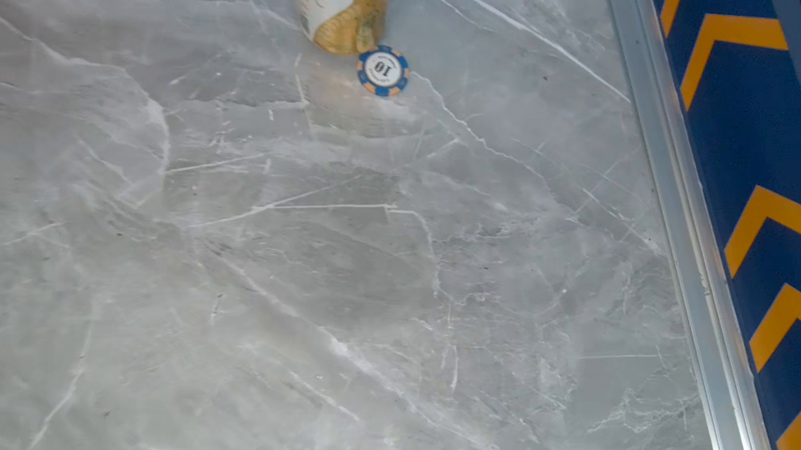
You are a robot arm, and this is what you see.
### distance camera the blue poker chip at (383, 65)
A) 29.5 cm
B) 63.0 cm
A)

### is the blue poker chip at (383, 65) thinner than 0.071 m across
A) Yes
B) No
A)

